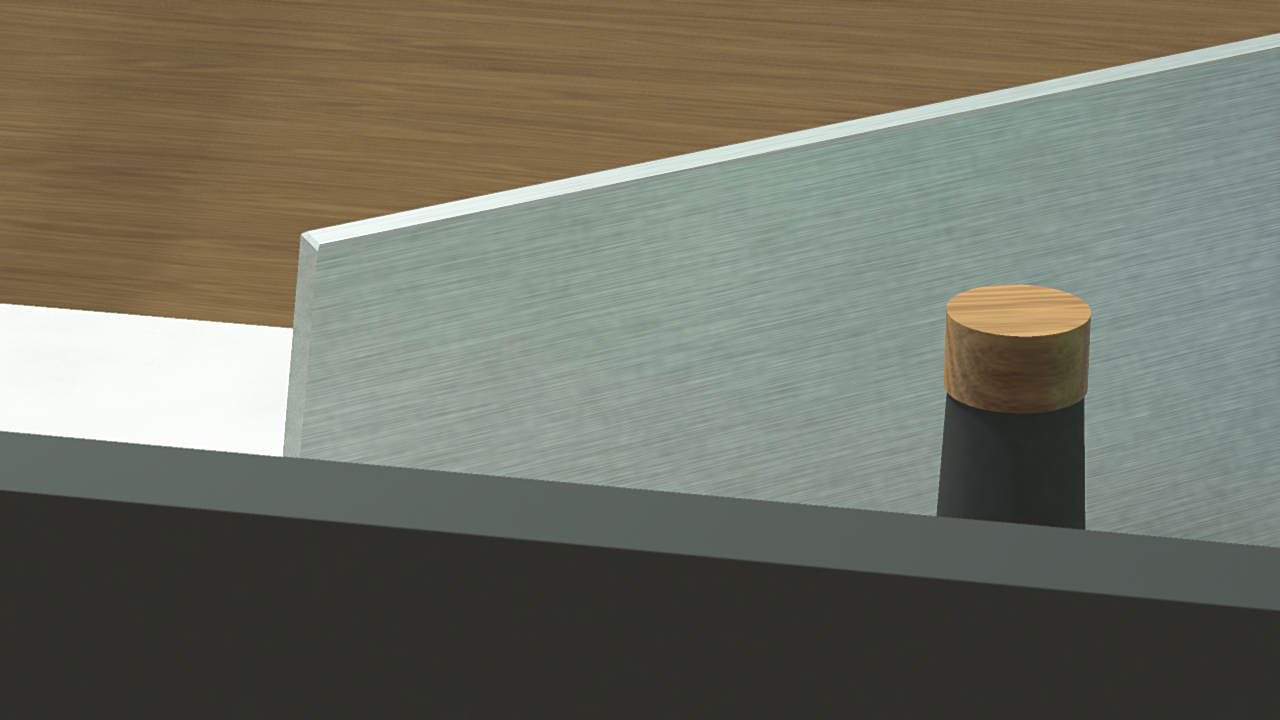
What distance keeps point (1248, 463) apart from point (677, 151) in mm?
2664

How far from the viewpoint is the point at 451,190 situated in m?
3.786

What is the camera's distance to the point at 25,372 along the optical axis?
152.0cm

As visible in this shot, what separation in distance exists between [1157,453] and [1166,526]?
2.7cm

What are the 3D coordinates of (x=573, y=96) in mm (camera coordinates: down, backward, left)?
(-235, -4021, 59)

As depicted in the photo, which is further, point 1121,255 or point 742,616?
point 1121,255

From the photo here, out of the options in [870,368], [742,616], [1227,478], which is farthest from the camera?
[1227,478]

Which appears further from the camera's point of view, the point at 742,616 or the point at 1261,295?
the point at 1261,295

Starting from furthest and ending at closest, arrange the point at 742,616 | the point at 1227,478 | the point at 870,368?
the point at 1227,478 → the point at 870,368 → the point at 742,616

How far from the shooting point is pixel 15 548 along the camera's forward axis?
620 millimetres

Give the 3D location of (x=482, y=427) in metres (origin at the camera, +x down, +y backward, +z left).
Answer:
(0.016, -1.068, 0.037)

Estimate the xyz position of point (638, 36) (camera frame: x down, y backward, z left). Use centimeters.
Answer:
(-30.0, -418.6, 0.1)

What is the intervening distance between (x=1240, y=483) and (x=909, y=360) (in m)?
0.140

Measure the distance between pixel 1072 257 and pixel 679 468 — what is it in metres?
0.120

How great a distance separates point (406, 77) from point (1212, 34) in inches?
29.78

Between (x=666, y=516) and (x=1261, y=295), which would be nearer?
(x=666, y=516)

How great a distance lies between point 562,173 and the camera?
3828mm

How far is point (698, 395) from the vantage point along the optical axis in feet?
3.613

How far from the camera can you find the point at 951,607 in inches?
23.32

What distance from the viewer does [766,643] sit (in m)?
0.600

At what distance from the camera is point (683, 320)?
108.6cm

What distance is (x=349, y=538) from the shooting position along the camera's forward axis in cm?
60.8

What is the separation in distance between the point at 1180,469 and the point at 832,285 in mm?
154
